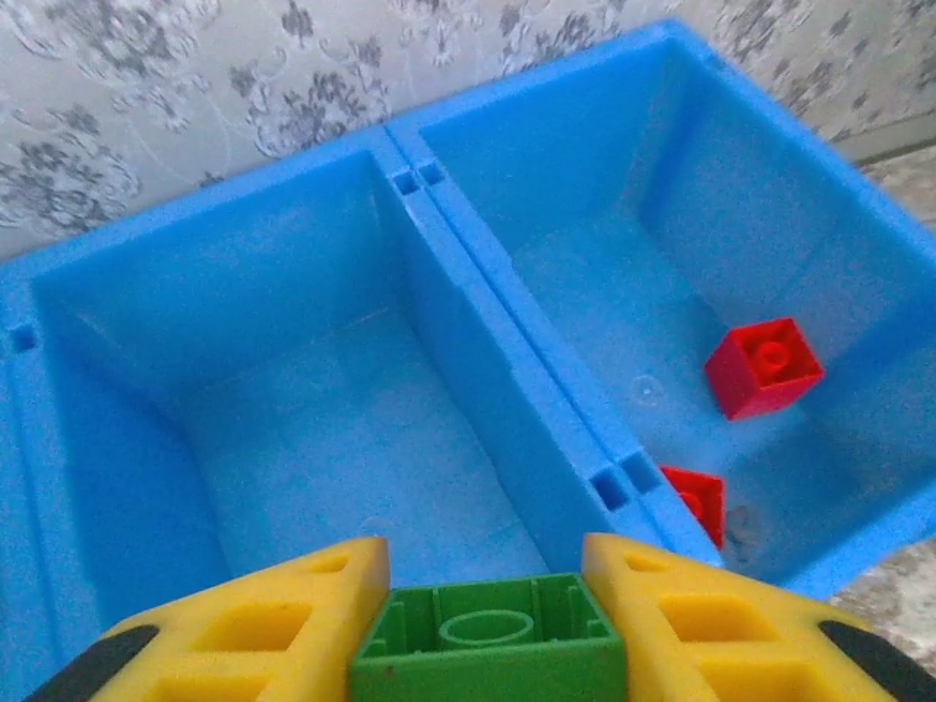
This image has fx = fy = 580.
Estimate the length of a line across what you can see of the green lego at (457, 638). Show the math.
True size ≈ 3.2 cm
Opposite edges: (366, 638), (620, 638)
Size in the image = 620 - 366 = 254 px
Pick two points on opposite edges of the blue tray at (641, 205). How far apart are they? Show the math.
True size ≈ 23.5 cm
Opposite edges: (571, 59), (906, 542)
Size in the image = √((906 - 571)² + (542 - 59)²) = 588 px
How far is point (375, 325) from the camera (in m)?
0.31
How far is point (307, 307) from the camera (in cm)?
28.6
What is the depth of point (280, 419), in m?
0.29
